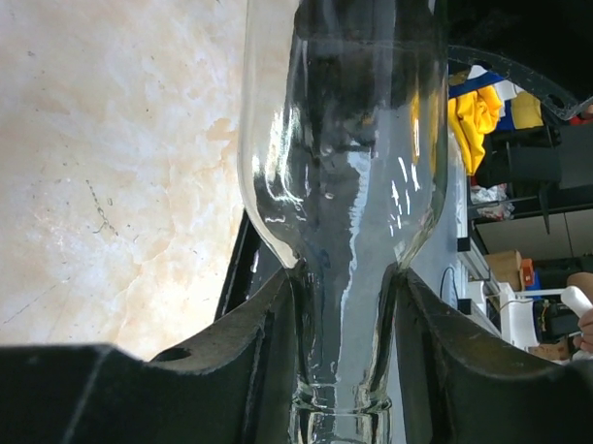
Pixel (267, 138) is how far from the camera? (in millimeters) A rough figure will do. Answer: Looks like 125 mm.
What distance is pixel (162, 197) from the camera at? (in millimeters) A rough figure will do. Answer: About 265 mm.
Distance from pixel (332, 189) to pixel (103, 331)? (in millimeters) A rough figure will do. Answer: Estimated: 166 mm.
